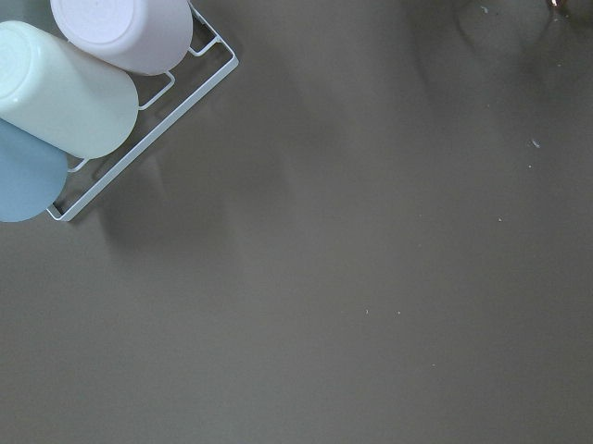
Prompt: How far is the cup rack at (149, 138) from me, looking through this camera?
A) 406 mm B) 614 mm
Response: A

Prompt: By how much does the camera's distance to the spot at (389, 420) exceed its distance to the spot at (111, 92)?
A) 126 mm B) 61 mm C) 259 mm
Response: B

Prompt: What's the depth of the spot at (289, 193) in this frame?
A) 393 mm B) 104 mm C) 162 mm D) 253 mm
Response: A

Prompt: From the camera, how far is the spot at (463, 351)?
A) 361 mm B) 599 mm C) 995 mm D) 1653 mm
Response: A

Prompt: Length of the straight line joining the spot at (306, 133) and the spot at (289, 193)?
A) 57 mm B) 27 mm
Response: A

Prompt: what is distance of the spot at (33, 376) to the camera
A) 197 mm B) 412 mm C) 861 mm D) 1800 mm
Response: B

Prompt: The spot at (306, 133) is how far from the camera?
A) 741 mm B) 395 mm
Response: B

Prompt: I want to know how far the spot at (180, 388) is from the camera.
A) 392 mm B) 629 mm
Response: A

